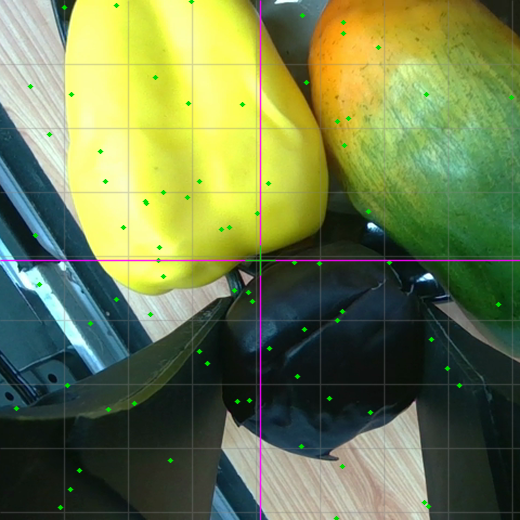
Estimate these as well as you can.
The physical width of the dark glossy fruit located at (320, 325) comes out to 2.2 inches.
